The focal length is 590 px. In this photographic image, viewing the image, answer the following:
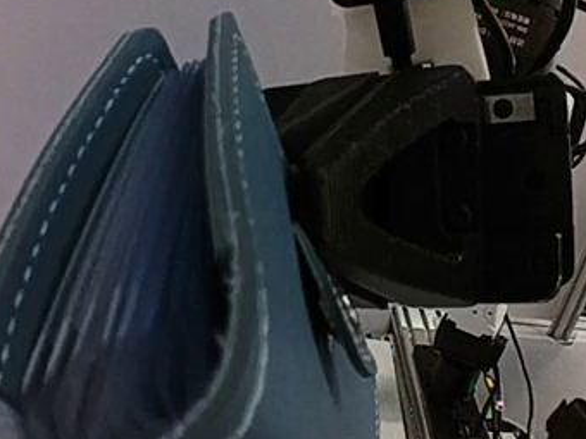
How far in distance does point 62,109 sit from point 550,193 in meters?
0.78

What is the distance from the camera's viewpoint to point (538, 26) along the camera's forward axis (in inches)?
8.93

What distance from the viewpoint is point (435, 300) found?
0.460ft

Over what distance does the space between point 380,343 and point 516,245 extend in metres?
0.75

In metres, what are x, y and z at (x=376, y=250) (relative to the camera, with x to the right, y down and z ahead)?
(0.017, 0.006, 0.117)

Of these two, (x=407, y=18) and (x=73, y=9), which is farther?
(x=73, y=9)

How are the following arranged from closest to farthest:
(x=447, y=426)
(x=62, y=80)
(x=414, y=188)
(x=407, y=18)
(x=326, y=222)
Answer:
(x=326, y=222) → (x=414, y=188) → (x=407, y=18) → (x=447, y=426) → (x=62, y=80)

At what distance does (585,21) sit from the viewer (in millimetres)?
734

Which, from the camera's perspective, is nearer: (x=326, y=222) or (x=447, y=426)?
(x=326, y=222)

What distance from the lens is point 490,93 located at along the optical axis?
168 millimetres

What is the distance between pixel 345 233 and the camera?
0.11 metres

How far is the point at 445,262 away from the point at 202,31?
0.68 metres

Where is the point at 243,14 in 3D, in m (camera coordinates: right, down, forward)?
(-0.066, -0.270, 0.742)

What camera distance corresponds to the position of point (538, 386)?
827 millimetres

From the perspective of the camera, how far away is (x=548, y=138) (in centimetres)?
16.0

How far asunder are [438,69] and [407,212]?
0.128ft

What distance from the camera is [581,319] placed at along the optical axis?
1016 millimetres

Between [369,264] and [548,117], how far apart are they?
84mm

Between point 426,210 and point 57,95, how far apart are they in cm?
77.0

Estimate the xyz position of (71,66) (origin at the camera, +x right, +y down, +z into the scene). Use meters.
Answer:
(-0.317, -0.212, 0.778)

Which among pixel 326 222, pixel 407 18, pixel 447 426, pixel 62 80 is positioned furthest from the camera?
pixel 62 80

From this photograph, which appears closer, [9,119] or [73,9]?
[73,9]

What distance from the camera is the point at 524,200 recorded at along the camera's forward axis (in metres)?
0.17
